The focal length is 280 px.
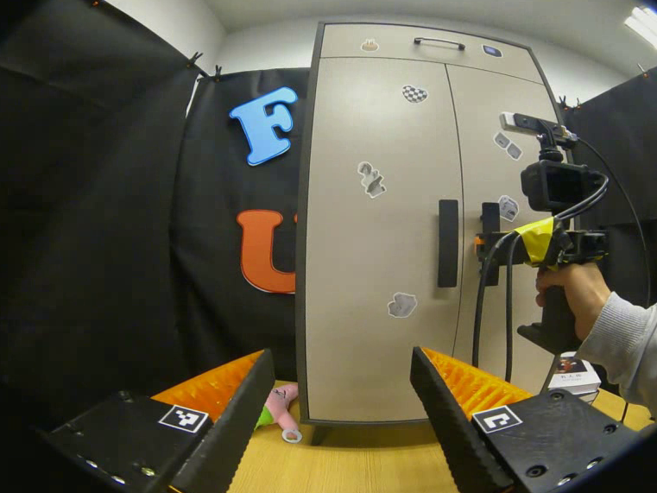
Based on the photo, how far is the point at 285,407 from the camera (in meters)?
0.559

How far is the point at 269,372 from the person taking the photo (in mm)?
140

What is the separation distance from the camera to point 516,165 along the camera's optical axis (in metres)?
0.371

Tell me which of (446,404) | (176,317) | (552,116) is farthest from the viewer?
(176,317)

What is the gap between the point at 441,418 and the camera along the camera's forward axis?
8.4 centimetres

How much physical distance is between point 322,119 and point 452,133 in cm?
21.5

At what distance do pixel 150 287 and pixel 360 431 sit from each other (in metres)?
0.719

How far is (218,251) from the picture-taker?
34.51 inches

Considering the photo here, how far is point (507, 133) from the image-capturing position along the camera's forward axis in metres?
0.370

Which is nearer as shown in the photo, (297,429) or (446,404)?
(446,404)

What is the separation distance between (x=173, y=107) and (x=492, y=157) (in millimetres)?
952

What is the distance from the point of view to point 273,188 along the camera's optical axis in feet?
2.912

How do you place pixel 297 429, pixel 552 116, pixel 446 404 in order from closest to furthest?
pixel 446 404 < pixel 552 116 < pixel 297 429

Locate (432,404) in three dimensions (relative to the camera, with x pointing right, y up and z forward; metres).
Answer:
(0.045, -0.083, 0.100)

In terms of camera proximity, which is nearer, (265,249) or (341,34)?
(341,34)

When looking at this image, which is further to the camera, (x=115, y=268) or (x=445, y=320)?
(x=115, y=268)

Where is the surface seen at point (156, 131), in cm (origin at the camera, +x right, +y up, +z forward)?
(-55.2, 39.6, 67.7)

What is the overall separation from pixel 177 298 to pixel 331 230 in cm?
71.8

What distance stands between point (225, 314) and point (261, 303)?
0.140 meters

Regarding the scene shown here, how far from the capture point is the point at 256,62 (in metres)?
1.265

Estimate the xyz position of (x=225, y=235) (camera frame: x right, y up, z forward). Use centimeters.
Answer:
(-34.5, 3.9, 88.0)

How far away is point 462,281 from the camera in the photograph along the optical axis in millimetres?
386

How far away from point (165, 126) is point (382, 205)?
0.786m
